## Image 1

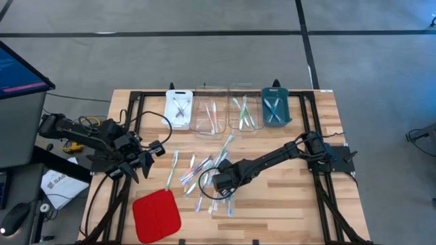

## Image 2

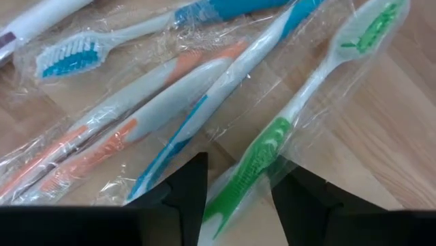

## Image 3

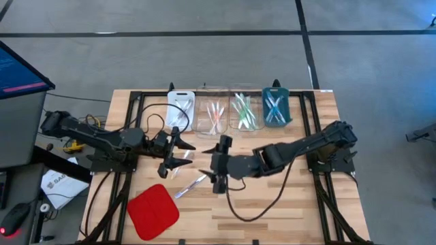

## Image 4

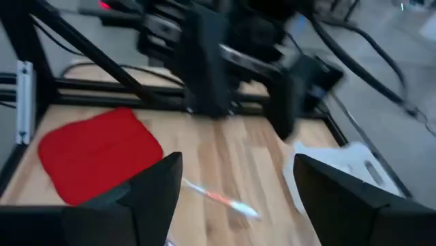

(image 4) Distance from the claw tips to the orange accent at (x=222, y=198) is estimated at 33.9 centimetres.
